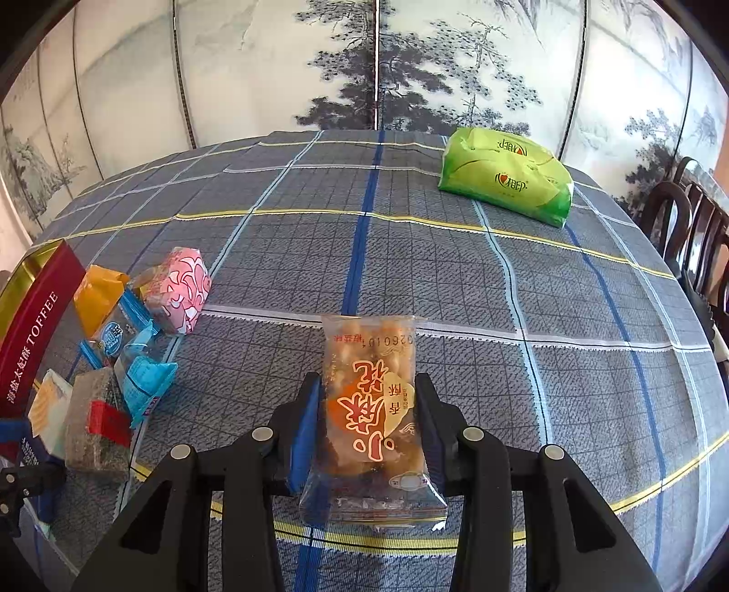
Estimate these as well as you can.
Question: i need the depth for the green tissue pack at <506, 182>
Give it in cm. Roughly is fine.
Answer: 21

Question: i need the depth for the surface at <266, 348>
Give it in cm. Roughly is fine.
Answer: 14

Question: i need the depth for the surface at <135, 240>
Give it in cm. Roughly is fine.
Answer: 22

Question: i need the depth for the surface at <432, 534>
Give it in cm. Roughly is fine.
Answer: 8

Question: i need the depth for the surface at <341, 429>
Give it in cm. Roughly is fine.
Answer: 10

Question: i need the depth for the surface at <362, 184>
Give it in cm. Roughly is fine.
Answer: 26

